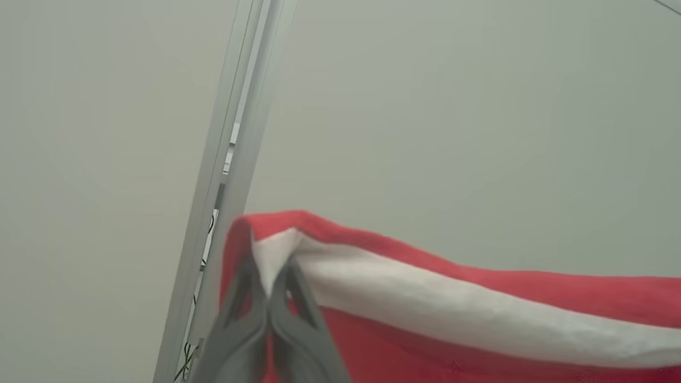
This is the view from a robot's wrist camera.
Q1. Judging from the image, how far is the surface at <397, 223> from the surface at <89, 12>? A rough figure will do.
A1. 51 centimeters

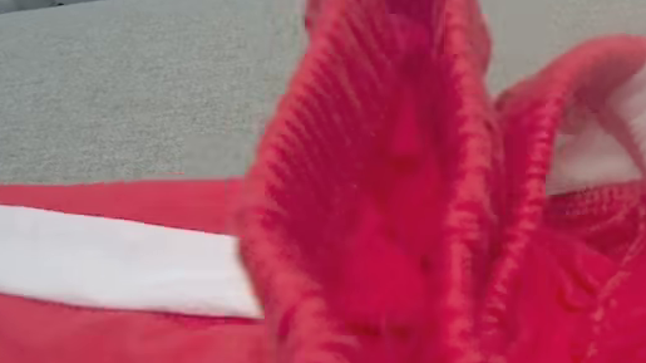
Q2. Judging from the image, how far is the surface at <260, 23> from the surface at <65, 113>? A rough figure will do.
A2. 8 centimeters

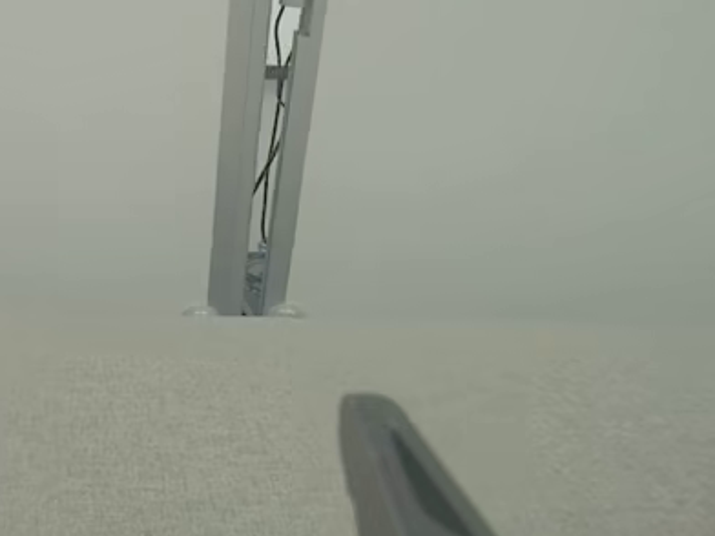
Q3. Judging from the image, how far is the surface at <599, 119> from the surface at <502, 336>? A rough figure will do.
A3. 33 centimeters

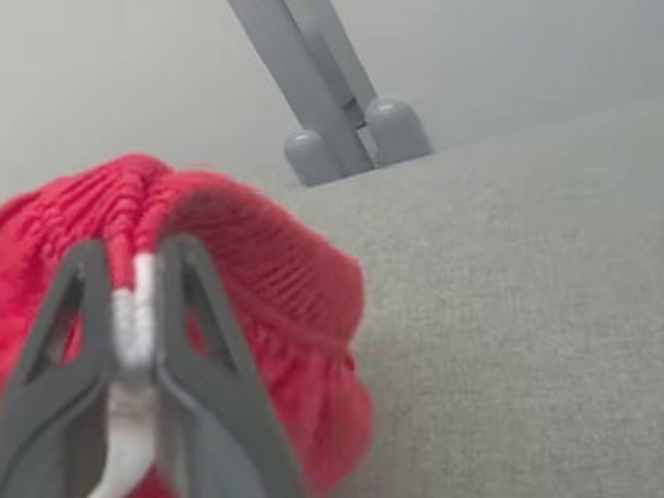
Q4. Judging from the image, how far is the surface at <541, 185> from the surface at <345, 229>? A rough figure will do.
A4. 8 centimeters

